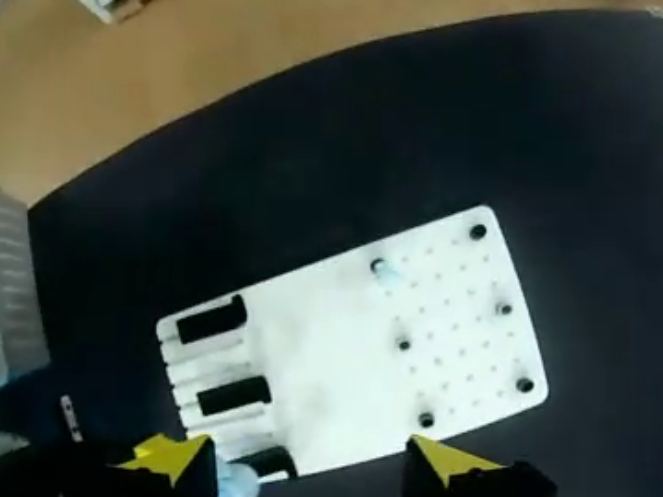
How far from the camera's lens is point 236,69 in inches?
48.92

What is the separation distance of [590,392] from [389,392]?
0.170 meters

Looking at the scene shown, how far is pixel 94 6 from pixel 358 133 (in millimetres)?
1804

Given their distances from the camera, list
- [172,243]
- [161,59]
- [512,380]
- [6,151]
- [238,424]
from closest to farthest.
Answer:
1. [512,380]
2. [238,424]
3. [172,243]
4. [161,59]
5. [6,151]

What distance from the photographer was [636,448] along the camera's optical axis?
230 mm

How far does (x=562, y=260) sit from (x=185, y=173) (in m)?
0.338

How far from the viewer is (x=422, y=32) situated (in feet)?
1.096

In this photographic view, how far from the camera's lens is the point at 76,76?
142.0 cm

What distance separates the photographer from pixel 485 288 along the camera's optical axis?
0.277 meters

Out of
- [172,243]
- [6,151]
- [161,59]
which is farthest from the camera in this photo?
[6,151]

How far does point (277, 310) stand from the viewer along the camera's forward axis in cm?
30.0

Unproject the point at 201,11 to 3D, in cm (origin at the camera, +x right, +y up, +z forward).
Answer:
(-52.1, 100.2, 134.0)

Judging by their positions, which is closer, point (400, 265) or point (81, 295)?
point (400, 265)

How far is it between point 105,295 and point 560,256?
414 millimetres

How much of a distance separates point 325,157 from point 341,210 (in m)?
0.050

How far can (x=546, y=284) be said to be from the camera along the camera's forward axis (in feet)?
0.900

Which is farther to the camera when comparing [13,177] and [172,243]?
[13,177]

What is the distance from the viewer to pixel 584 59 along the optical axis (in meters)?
0.302

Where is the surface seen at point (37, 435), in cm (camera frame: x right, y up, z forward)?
(-35.7, -21.0, 33.0)

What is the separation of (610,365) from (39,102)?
2.231 metres

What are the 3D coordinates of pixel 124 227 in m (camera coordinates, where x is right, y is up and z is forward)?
(-0.204, 0.026, 0.349)

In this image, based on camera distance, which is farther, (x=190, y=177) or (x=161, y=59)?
(x=161, y=59)

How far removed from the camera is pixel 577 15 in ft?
1.026
